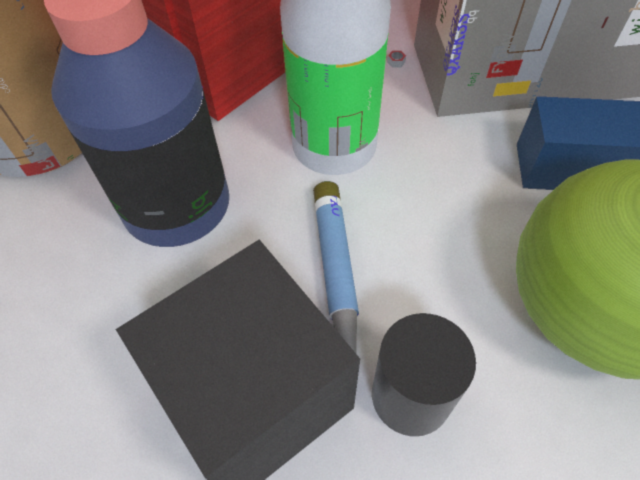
What distance separates the block seen at (x=244, y=366) from the camera? [cm] Round it. Leave out the unit.
17
From the cylinder seen at (x=421, y=373), how far is the bottle seen at (x=139, y=119)? [cm] Round it. Leave out the unit.
13
Depth reading at the cylinder seen at (x=421, y=373)? [cm] Round it. Leave out the unit.
18
Length of the straight line joining the point at (x=289, y=159) and the block seen at (x=244, y=366)? [cm] Round it. Leave out the unit.
15
what depth is the bottle seen at (x=139, y=119) at
[cm] Round it. Leave out the unit.
19
